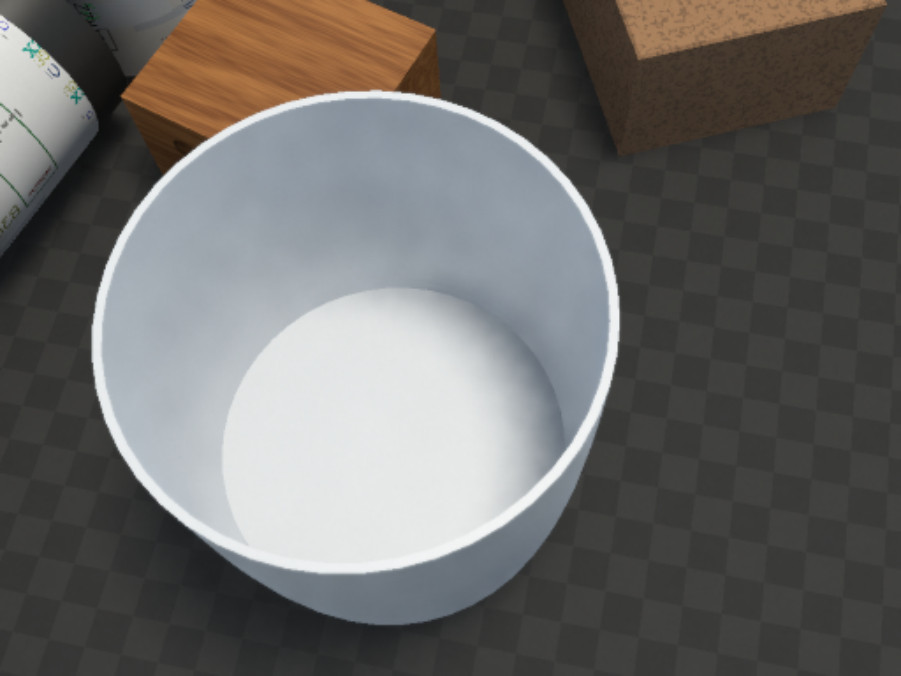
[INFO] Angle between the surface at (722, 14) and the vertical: 90 degrees
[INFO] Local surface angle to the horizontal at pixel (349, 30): 0 degrees
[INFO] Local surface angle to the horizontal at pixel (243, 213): 89 degrees
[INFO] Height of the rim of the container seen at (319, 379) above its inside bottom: 88 mm
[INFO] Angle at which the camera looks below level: 67 degrees
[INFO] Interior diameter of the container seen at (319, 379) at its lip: 102 mm
